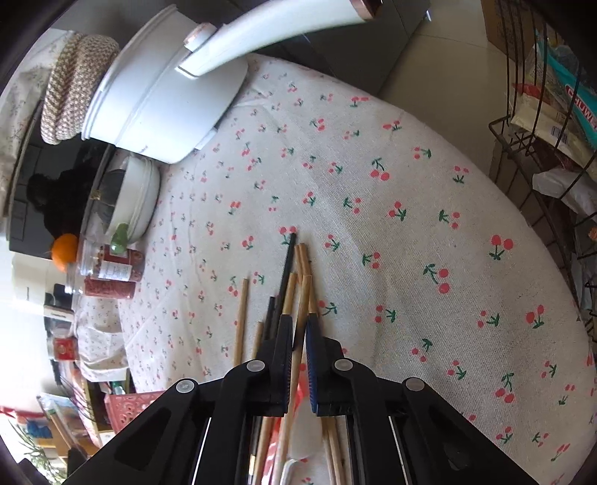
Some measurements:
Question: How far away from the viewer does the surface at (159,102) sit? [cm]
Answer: Roughly 17.7 cm.

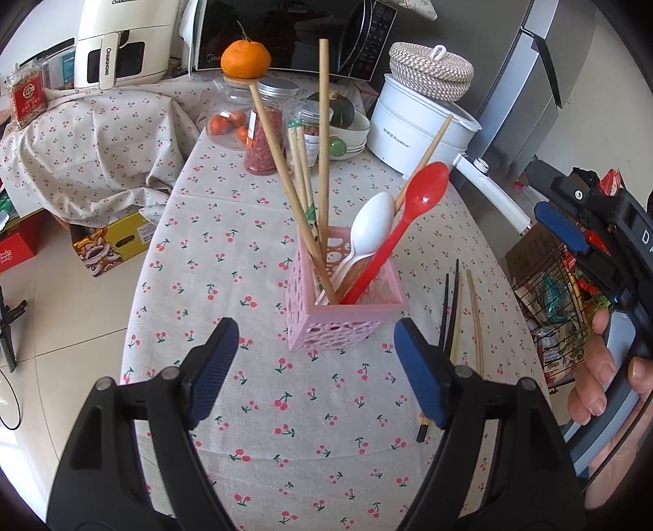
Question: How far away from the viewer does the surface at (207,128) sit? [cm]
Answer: Roughly 40.3 cm.

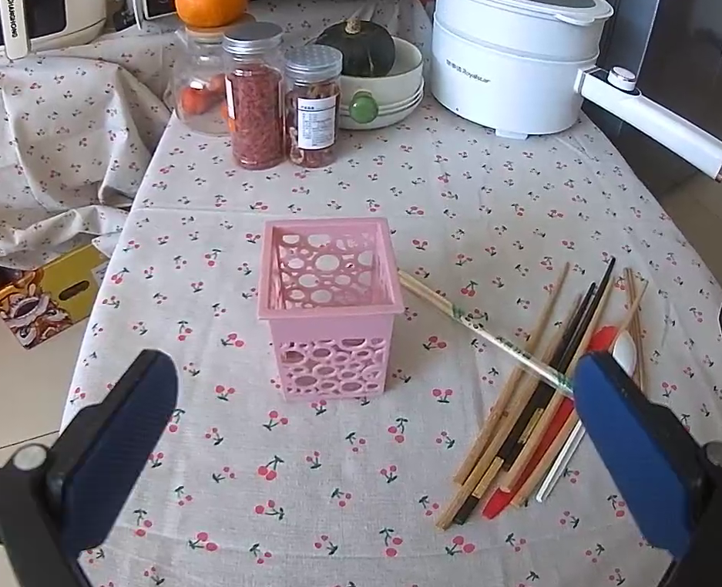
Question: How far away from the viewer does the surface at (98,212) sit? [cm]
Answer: Roughly 62.1 cm.

